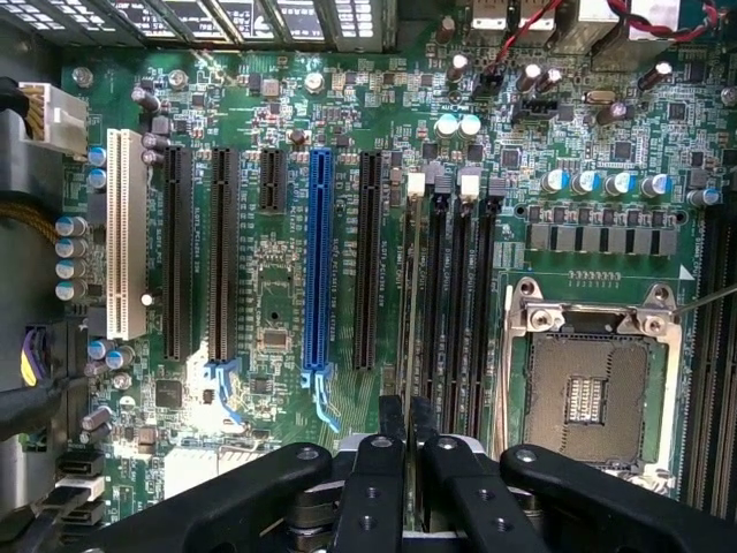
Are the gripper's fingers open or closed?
Closed around a thin board
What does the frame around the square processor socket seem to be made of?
Shiny metal
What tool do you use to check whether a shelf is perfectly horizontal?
A spirit level
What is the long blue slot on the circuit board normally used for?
It is used to plug an expansion card, such as a graphics card, into the computer.
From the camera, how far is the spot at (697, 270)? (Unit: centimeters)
18.8 cm
